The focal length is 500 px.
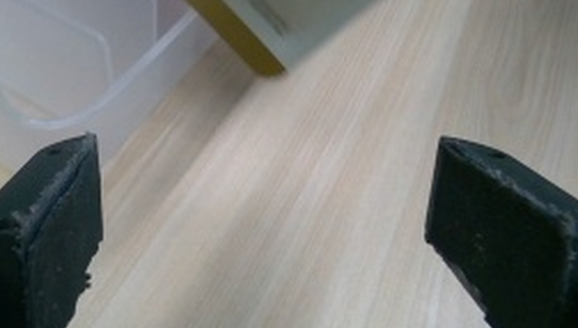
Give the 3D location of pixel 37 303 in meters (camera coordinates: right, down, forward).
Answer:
(-0.035, 0.020, 0.067)

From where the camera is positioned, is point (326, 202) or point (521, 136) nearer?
point (326, 202)

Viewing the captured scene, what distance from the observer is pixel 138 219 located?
0.188 meters

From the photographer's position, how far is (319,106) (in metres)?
0.243

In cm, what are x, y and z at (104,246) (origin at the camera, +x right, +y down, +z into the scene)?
(-6.8, 3.1, 17.9)

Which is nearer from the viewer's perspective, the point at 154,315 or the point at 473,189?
the point at 473,189

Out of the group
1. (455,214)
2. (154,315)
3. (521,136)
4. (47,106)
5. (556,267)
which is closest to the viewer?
(556,267)

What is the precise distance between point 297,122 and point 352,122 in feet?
0.089

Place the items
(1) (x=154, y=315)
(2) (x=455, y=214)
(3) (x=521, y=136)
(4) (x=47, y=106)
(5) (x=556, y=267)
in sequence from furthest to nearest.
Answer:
(3) (x=521, y=136)
(4) (x=47, y=106)
(1) (x=154, y=315)
(2) (x=455, y=214)
(5) (x=556, y=267)

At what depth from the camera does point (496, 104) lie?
0.898 ft

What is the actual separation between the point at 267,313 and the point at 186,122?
0.089m

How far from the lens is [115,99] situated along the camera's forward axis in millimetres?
159

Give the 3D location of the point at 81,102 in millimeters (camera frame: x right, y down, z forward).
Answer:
(-82, -24, 187)

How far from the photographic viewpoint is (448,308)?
0.657 ft

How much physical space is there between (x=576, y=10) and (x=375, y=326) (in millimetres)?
270

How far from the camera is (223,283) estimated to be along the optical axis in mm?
183

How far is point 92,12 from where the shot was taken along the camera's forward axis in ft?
0.616

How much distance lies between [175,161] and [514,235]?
0.496ft

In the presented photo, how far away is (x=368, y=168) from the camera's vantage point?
0.229 m

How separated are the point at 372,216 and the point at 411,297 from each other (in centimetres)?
3.5

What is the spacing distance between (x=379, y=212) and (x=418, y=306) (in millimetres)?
40

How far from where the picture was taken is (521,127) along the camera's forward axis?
0.879ft

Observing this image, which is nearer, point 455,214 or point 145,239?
point 455,214
